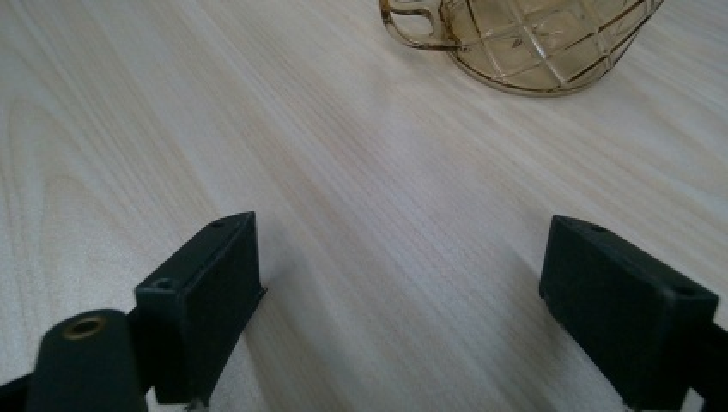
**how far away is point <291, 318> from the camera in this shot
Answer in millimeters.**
101 mm.

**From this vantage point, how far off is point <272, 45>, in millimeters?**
154 mm.

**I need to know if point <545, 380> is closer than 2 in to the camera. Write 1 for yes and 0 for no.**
0

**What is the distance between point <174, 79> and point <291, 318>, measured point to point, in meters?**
0.106 m.

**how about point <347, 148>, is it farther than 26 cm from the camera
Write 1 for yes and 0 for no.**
0

